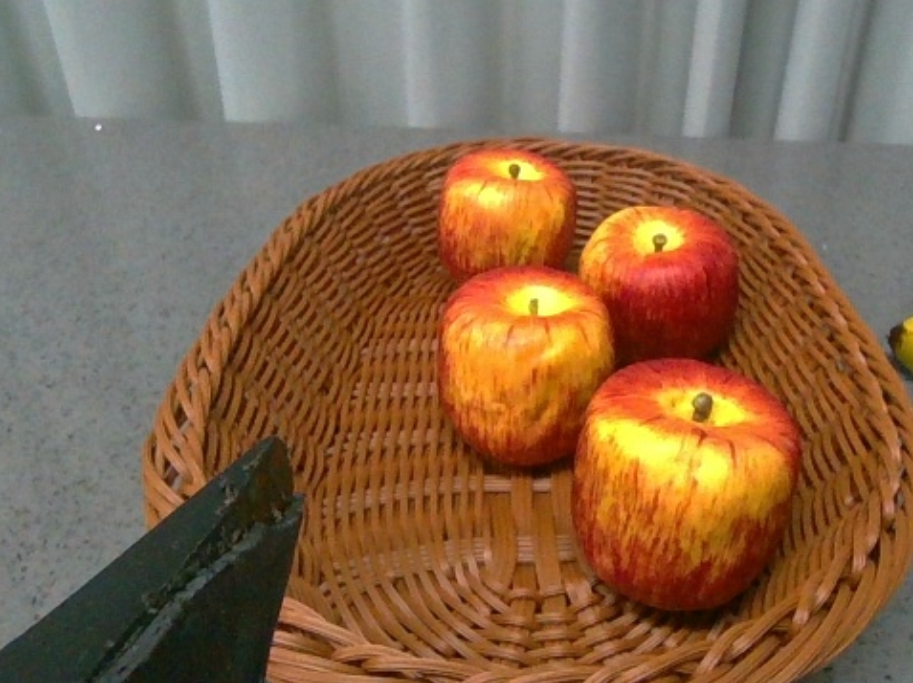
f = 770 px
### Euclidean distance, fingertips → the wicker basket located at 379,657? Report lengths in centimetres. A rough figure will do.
10 centimetres

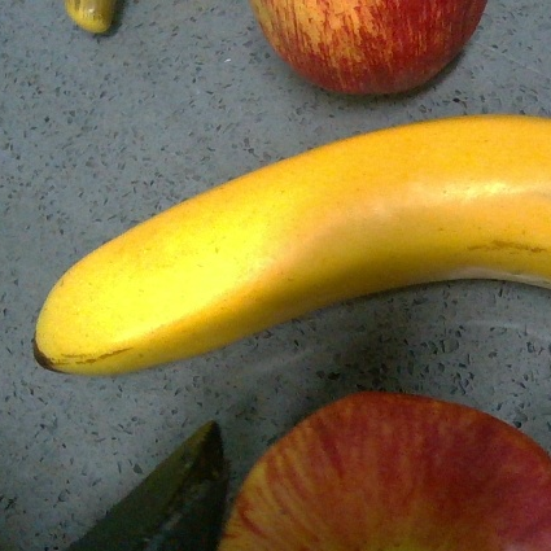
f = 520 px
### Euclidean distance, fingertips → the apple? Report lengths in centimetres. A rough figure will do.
3 centimetres

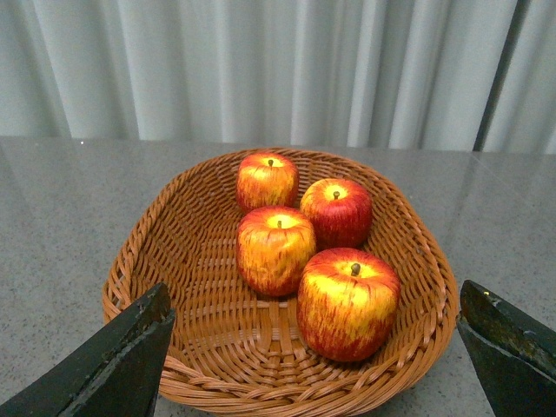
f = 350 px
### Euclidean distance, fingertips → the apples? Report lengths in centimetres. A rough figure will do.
11 centimetres

